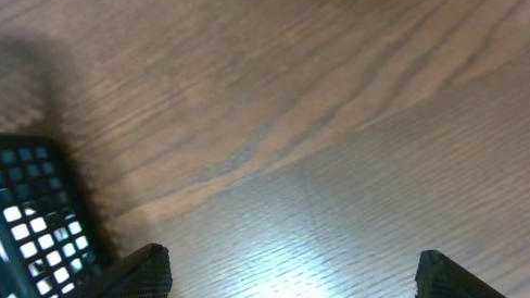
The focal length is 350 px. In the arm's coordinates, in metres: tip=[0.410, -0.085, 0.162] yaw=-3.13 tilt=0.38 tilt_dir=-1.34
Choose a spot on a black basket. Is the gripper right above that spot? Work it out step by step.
Black basket: at (27, 251)
Where the gripper would land: (311, 178)
Error right in the image ≈ -0.173 m
Error up in the image ≈ -0.040 m
Image right, in the arm's axes = (cos(yaw), sin(yaw)) = (cos(-3.13), sin(-3.13)) = (-1.000, -0.012)
Image up, in the arm's axes = (-sin(yaw), cos(yaw)) = (0.012, -1.000)
Move = error right * image right + error up * image up = -0.173 * (-1.000, -0.012) + (-0.040) * (0.012, -1.000) = (0.173, 0.042) m
Goal = tip + move = (0.410, -0.085) + (0.173, 0.042) = (0.583, -0.043) m
Distance to move = sqrt(0.173^2 + 0.042^2) = 0.178 m
Lined up (within 0.02 m)? 0.178 >= 0.02, so no
